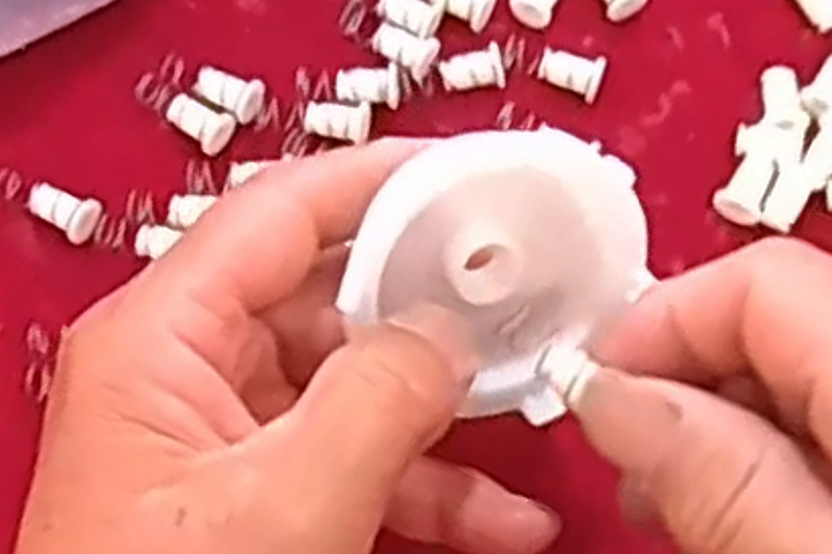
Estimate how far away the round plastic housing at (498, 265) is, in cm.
23.5
